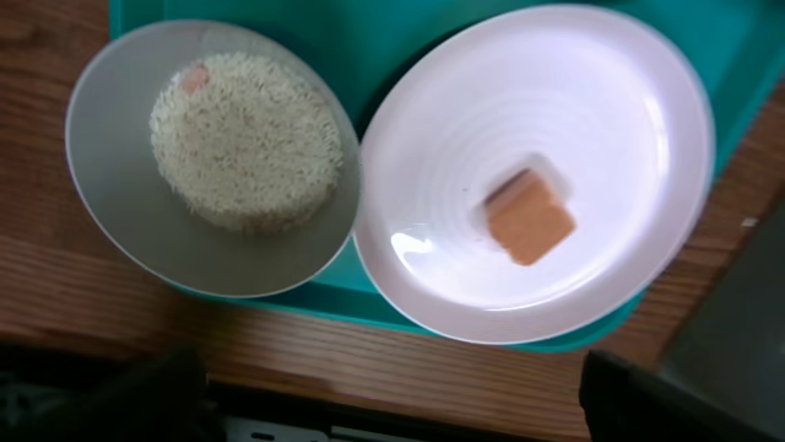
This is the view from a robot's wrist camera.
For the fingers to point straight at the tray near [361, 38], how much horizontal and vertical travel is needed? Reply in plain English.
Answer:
Aiming the tool tip at the tray without moving forward requires 0.01 m to the left and 0.07 m up.
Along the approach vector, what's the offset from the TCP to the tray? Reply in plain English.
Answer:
In the pointing direction, the distance still to close between the jaws and the tray is 0.13 m.
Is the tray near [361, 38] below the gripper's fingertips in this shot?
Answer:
No.
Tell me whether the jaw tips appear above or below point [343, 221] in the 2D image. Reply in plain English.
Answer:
The jaw tips appear below point [343, 221] in the 2D image.
